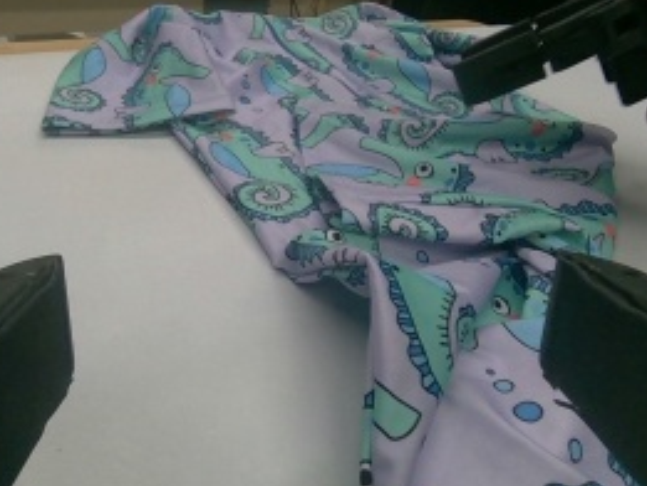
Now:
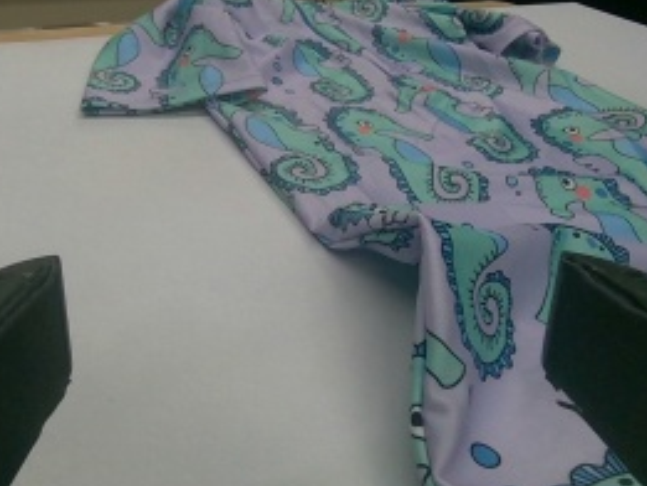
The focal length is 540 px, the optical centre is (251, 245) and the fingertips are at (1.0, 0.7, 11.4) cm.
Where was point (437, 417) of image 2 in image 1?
[385, 474]
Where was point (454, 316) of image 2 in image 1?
[407, 360]
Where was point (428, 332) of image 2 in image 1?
[376, 381]
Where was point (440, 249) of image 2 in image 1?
[388, 292]
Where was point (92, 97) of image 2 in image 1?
[54, 117]
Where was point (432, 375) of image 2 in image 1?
[380, 429]
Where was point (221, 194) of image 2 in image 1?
[183, 220]
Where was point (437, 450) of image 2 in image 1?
out of view
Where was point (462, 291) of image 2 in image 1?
[415, 332]
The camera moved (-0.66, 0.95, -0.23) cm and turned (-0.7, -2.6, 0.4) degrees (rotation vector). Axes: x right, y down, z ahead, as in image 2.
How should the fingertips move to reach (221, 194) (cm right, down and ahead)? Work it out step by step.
Match in image 1: (183, 220)
Lens distortion: small
Without the rotation = (183, 220) rotated by (0.7, 2.6, -0.4) degrees = (208, 214)
Disparity in y = 214 - 194 = 20 px
Pixels from centre = 214 - 245 = -31 px
Depth = (focal length * move down - pixels from centre * move ahead) / disparity = (540 * 0.95 - (-31) * (-0.23)) / 20 = (513 - 7.13) / 20 = 505.87 / 20 = 25.3 cm
Right of the camera = (x - centre x) * depth / focal length = (221 - 251) * 25.3 / 540 = -1.4 cm
Down from the camera = (y - centre y) * depth / focal length = (194 - 245) * 25.3 / 540 = -2.4 cm
From the fingertips = (right, down, depth) - fingertips = (-1.4, -2.4, 25.3) - (1.0, 0.7, 11.4) = (-2.4, -3.1, 13.9) cm
Would closing now pinch that exact spot? no
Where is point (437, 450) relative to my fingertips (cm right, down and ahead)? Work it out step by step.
Match in image 1: out of view, so can't triangulate
Estimated depth: about 13.5 cm
Right of the camera = (x - centre x) * depth / focal length = (437 - 251) * 13.5 / 540 = 4.7 cm
Down from the camera = (y - centre y) * depth / focal length = (450 - 245) * 13.5 / 540 = 5.1 cm
From the fingertips = (right, down, depth) - fingertips = (4.7, 5.1, 13.5) - (1.0, 0.7, 11.4) = (3.7, 4.4, 2.1) cm
Would closing now pinch that exact spot? no
